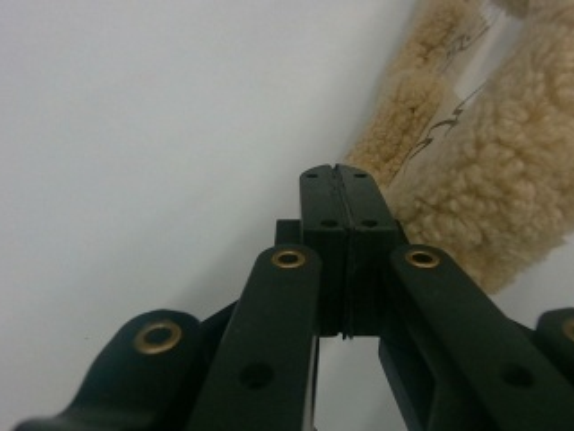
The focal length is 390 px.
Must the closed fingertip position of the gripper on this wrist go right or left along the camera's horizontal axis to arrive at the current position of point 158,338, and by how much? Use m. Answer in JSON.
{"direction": "left", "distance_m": 0.030}

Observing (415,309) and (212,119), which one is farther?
(212,119)

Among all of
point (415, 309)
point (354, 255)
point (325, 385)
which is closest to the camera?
point (415, 309)

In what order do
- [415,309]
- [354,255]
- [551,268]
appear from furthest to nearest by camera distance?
[551,268], [354,255], [415,309]

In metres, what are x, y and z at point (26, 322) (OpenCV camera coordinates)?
(-0.091, 0.037, 0.140)

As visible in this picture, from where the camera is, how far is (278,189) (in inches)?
7.36

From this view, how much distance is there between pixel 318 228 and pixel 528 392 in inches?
1.97

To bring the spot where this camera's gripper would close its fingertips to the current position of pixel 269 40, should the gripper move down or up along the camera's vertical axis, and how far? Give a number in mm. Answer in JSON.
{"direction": "up", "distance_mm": 106}

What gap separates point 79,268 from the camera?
0.503 ft

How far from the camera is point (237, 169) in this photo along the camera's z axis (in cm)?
19.0

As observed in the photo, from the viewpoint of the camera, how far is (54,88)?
7.82 inches

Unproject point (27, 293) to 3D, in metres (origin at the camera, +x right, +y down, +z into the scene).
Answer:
(-0.094, 0.028, 0.145)

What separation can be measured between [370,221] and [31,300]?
128 millimetres

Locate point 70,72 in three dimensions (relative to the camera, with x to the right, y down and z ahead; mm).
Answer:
(-111, -74, 206)

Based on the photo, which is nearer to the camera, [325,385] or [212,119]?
[325,385]

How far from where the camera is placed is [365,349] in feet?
0.495

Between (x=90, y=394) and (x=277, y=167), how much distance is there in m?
0.151

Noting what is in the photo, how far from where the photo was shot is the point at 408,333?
70 millimetres

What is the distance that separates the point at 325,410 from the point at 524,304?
10.6cm

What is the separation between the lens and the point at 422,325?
62 millimetres

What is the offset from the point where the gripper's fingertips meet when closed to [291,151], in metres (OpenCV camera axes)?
(-0.008, -0.028, 0.093)

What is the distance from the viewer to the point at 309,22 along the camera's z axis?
26.4cm

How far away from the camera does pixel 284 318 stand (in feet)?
0.207

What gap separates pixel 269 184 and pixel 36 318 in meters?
0.106

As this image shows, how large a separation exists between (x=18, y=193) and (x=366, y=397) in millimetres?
161

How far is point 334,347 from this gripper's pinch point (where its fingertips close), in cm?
7.1
